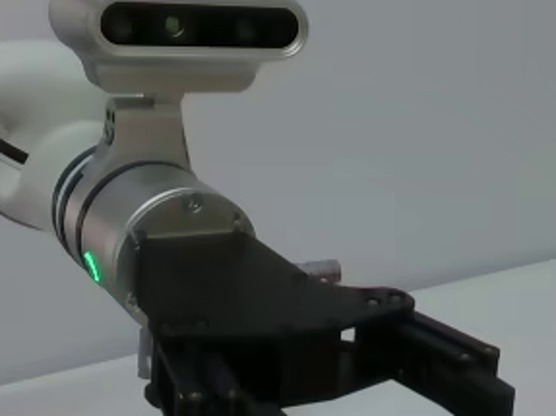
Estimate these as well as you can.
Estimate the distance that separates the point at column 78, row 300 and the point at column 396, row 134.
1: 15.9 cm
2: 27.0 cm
2
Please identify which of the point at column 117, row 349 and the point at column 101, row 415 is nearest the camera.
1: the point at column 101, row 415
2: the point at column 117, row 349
1
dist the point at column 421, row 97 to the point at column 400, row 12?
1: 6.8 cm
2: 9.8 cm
1
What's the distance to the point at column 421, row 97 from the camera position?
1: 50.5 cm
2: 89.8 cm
2
